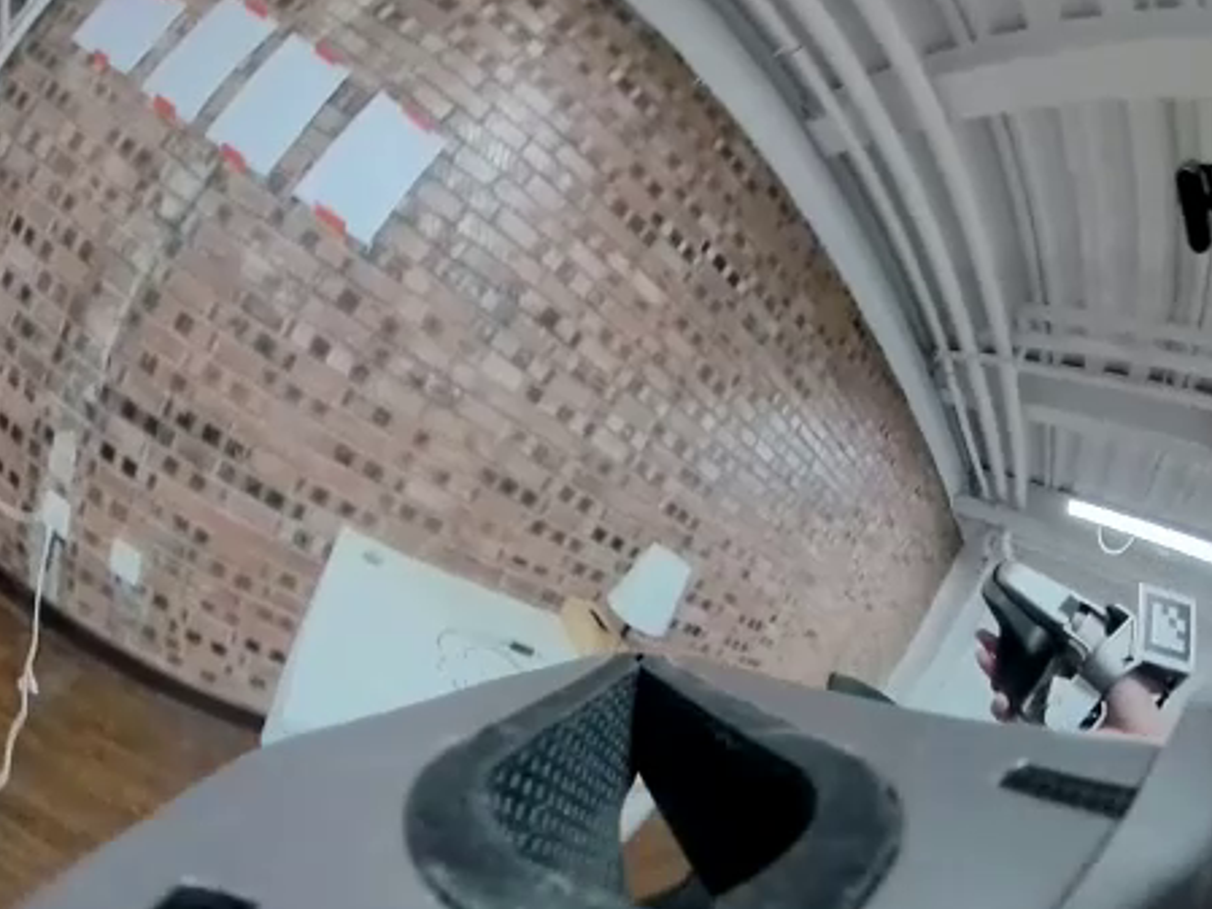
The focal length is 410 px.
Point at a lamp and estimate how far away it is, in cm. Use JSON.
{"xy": [649, 597], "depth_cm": 92.0}
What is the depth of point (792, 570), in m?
1.782
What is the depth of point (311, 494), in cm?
83.0
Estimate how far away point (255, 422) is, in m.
0.733
